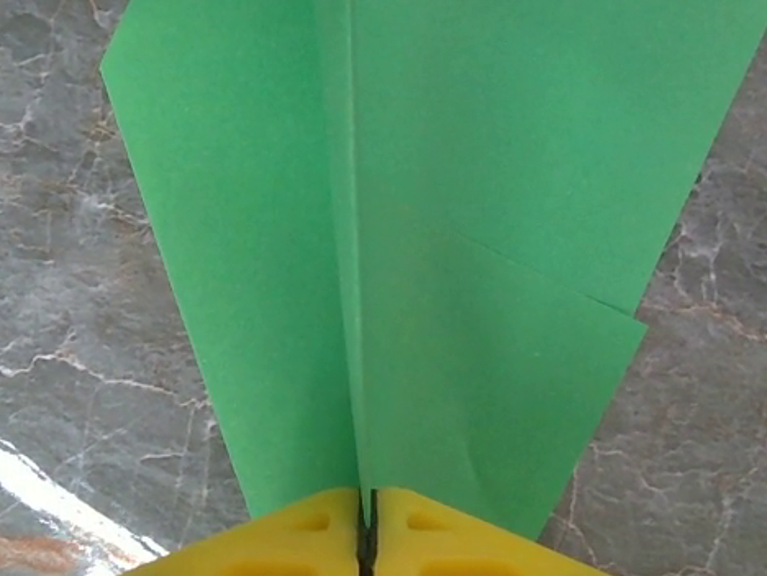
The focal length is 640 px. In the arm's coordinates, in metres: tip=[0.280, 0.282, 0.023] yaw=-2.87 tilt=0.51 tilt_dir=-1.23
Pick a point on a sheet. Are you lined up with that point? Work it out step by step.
Sheet: pixel (495, 135)
Spot straight below the gripper: (374, 502)
Offset right in the image ≈ 0.019 m
Offset up in the image ≈ 0.058 m
Image right, in the arm's axes = (cos(yaw), sin(yaw)) = (cos(-2.87), sin(-2.87)) = (-0.963, -0.268)
Image up, in the arm's axes = (-sin(yaw), cos(yaw)) = (0.268, -0.963)
Move = offset right · image right + offset up · image up = 0.019 · (-0.963, -0.268) + 0.058 · (0.268, -0.963) = (-0.003, -0.061) m
Target = tip + move = (0.280, 0.282) + (-0.003, -0.061) = (0.277, 0.221) m
Distance to move = √((-0.003)² + (-0.061)²) = 0.061 m
Lined up (within 0.02 m)? 0.061 ≥ 0.02, so no
